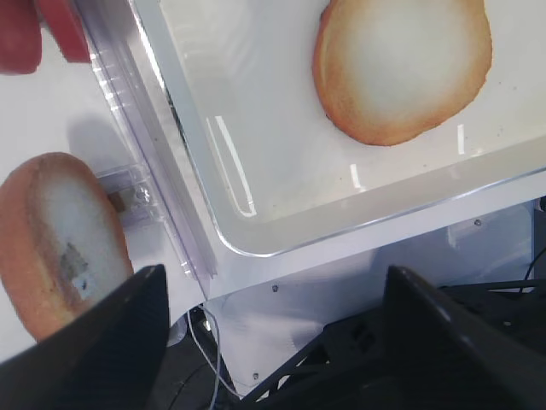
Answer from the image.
Q1. Could you estimate how far the spot at [34, 254] is from the camera?
A1. 6.0 inches

Q2. how far is it the spot at [158, 136] to the spot at [25, 177]
A2. 3.1 inches

Q3. Would you say the spot at [107, 380] lies more than 5 inches from where the camera is? Yes or no?
A3. no

Q4. From where this photo was taken, how far away is the spot at [25, 177]?
A4. 6.6 inches

Q5. between the spot at [490, 331] and the spot at [67, 92] which is further from camera
A5. the spot at [67, 92]

Q6. Length of the straight line joining the spot at [67, 92] and the spot at [107, 380]?
A6. 7.1 inches

Q7. At what distance from the camera does the spot at [121, 26] appear?
A7. 8.3 inches

Q8. Depth of the spot at [158, 136] from the viewer?
A8. 9.2 inches

